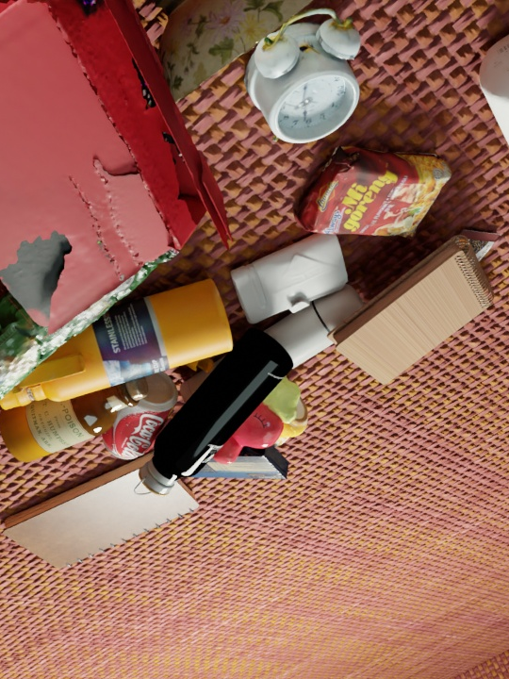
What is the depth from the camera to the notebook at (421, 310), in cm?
95.7
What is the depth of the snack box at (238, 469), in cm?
107.0
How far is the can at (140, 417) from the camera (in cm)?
96.4
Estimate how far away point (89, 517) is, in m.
1.154
